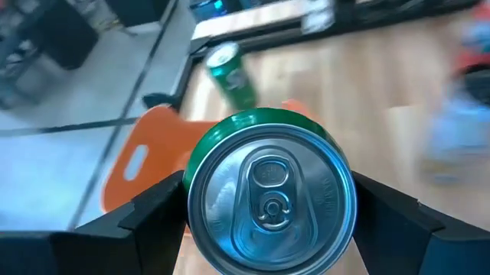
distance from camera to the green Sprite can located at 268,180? 80 mm
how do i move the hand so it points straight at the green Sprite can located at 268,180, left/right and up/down 3 mm left, 16 mm up
